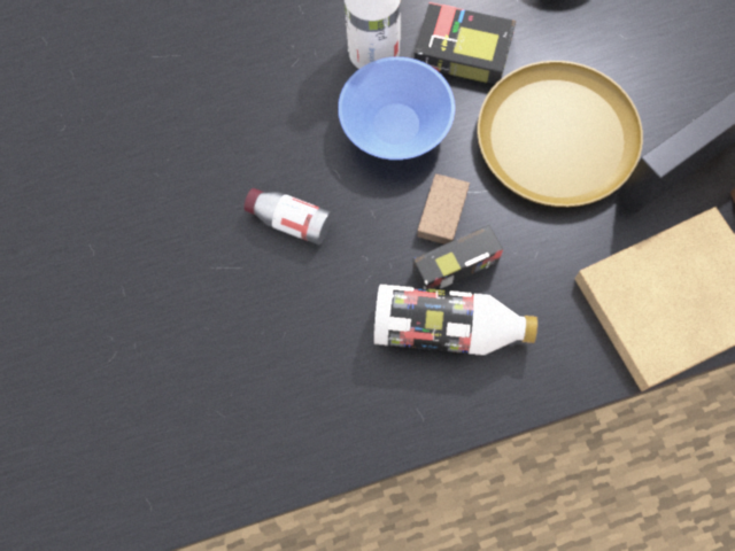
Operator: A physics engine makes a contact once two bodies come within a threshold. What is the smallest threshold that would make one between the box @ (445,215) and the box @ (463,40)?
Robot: 16 centimetres
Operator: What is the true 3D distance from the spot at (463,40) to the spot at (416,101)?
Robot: 10 centimetres
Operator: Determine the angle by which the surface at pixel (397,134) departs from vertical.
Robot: 90 deg
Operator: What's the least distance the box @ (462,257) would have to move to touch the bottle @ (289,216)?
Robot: 12 centimetres
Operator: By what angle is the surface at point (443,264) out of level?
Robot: 0 deg
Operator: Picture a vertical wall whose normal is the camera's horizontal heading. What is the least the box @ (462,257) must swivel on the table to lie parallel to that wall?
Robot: 25 deg
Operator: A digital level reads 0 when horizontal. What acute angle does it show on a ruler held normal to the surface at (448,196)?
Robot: 90 deg
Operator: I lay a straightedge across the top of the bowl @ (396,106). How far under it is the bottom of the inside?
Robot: 4 centimetres
